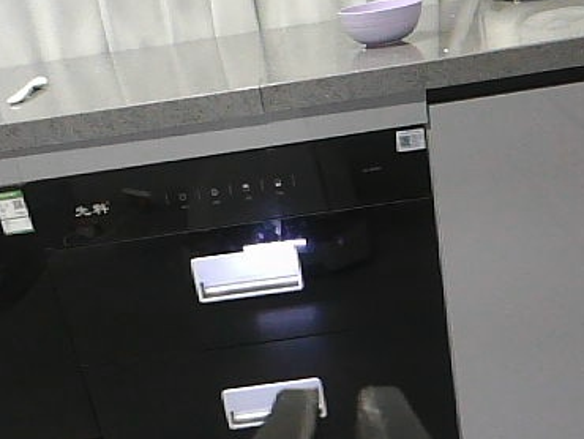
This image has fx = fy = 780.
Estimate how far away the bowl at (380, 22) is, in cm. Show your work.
Real size: about 11.2 cm
Edges: (344, 27), (418, 17)
Size in the image = sqrt((418 - 344)^2 + (27 - 17)^2) = 75 px
Distance from the camera = focal length * real size / size in the image = 780 * 11.2 / 75 = 116.5 cm
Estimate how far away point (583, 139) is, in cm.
110.3
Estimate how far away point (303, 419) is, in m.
0.107
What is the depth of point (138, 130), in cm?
108.5
